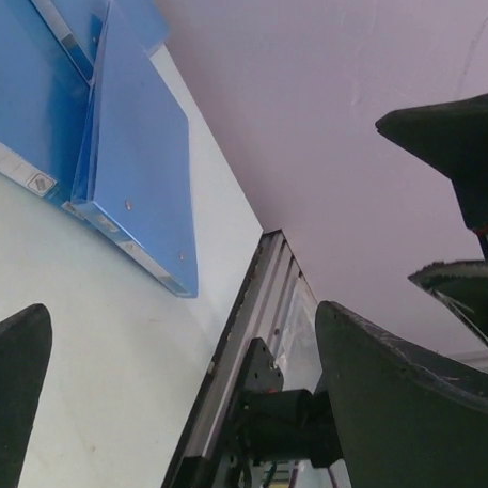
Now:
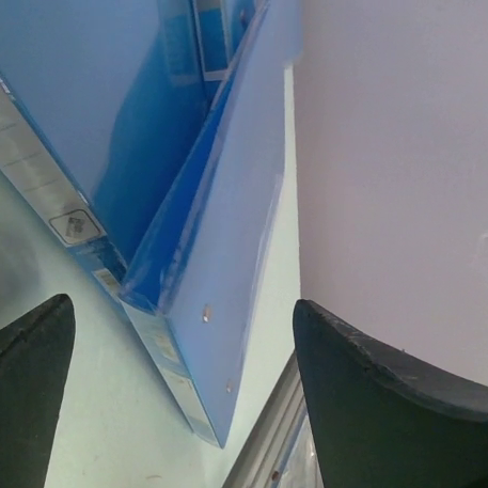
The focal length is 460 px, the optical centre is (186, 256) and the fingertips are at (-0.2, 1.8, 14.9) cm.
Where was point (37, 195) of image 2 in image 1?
[15, 175]
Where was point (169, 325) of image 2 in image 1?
[98, 207]
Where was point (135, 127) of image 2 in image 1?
[54, 127]
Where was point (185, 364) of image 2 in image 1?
[125, 233]
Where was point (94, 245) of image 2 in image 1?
[54, 190]
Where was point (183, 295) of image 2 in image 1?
[100, 191]
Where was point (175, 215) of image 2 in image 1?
[86, 152]
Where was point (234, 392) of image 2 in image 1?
[190, 260]
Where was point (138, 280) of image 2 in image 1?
[76, 192]
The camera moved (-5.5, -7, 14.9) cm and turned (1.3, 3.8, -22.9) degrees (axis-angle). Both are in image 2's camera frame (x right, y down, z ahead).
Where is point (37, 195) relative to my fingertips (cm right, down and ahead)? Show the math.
Match in image 1: (15, 175)
Lens distortion: small
Corrected for the turn = (15, 175) rotated by (-1.3, -3.8, 22.9) degrees = (26, 116)
Shift in y = 116 - 195 = -79 px
Pixels from centre = 116 - 256 = -140 px
Depth = (focal length * move down - pixels from centre * move ahead) / shift = (460 * (-7) - (-140) * 14.9) / (-79) = (-3220 - (-2086)) / (-79) = -1134 / (-79) = 14.4 cm
Right of the camera = (x - centre x) * depth / focal length = (37 - 186) * 14.4 / 460 = -4.7 cm
Down from the camera = (y - centre y) * depth / focal length = (195 - 256) * 14.4 / 460 = -1.9 cm
Offset = (right, down, depth) - fingertips = (-4.7, -1.9, 14.4) - (-0.2, 1.8, 14.9) = (-4.5, -3.7, -0.5) cm
Would closing now pinch that exact spot? no
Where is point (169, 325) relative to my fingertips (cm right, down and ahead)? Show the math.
Match in image 1: (98, 207)
Lens distortion: small
Corrected for the turn = (98, 207) rotated by (-1.3, -3.8, 22.9) degrees = (91, 180)
Shift in y = 180 - 325 = -145 px
Pixels from centre = 180 - 256 = -76 px
Depth = (focal length * move down - pixels from centre * move ahead) / shift = (460 * (-7) - (-76) * 14.9) / (-145) = (-3220 - (-1132.4)) / (-145) = -2087.6 / (-145) = 14.4 cm
Right of the camera = (x - centre x) * depth / focal length = (169 - 186) * 14.4 / 460 = -0.5 cm
Down from the camera = (y - centre y) * depth / focal length = (325 - 256) * 14.4 / 460 = 2.2 cm
Offset = (right, down, depth) - fingertips = (-0.5, 2.2, 14.4) - (-0.2, 1.8, 14.9) = (-0.3, 0.4, -0.5) cm
Would closing now pinch that exact spot? yes
